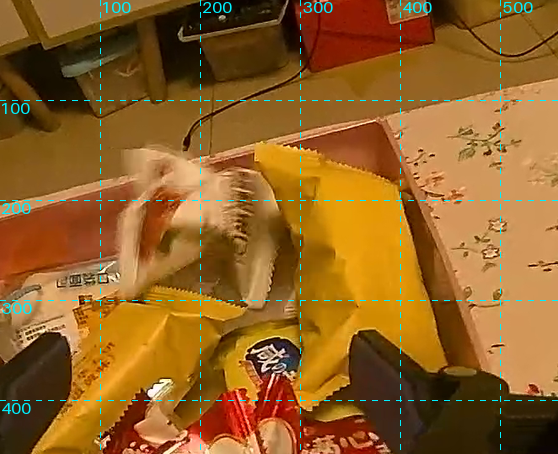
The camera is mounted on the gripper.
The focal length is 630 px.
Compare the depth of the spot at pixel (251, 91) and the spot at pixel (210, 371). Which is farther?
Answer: The spot at pixel (251, 91).
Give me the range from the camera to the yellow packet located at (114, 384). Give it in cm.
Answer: About 22.9cm.
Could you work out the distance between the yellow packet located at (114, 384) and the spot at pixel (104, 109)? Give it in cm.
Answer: About 99.3cm.
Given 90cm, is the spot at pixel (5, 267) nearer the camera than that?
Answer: Yes.
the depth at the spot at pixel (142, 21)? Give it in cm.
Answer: About 102.6cm.
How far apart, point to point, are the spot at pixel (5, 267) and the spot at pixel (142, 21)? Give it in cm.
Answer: About 77.4cm.
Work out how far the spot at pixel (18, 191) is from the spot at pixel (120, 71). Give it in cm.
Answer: About 28.7cm.
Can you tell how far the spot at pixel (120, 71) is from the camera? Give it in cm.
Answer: About 109.6cm.
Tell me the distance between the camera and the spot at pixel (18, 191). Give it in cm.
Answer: About 105.1cm.
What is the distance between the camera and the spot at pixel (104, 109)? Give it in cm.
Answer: About 114.2cm.
